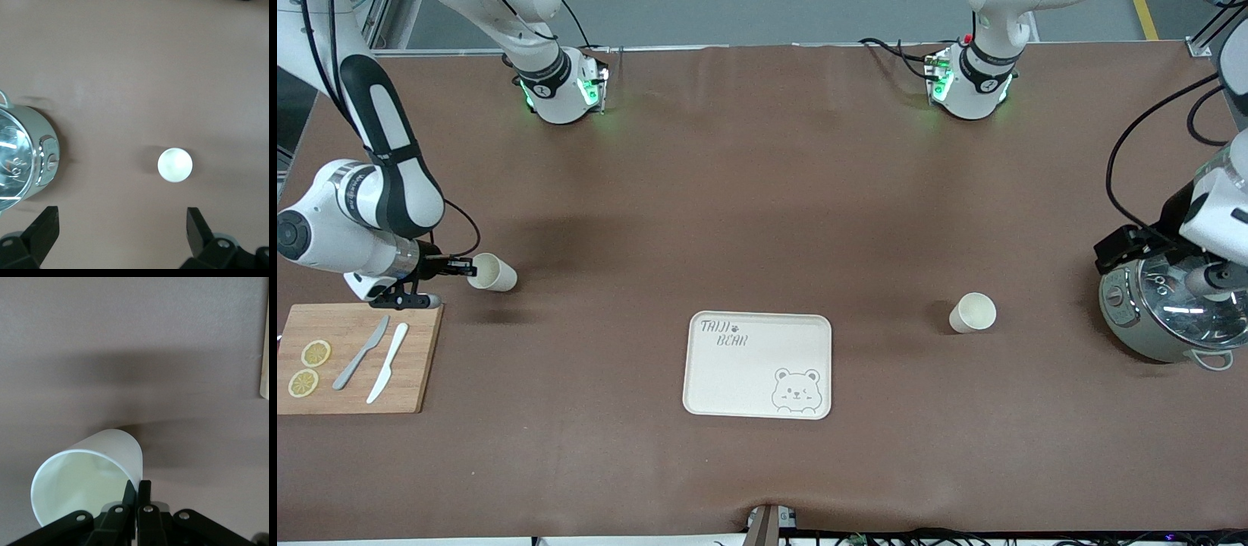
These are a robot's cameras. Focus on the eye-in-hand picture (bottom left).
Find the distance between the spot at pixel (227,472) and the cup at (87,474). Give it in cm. Approximately 14.0cm
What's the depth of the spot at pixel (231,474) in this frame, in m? Approximately 0.213m
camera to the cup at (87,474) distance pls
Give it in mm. Approximately 212mm
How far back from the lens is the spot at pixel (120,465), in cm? Approximately 14.2cm
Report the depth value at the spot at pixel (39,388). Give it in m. Approximately 0.221m
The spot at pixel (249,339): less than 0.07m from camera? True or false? False
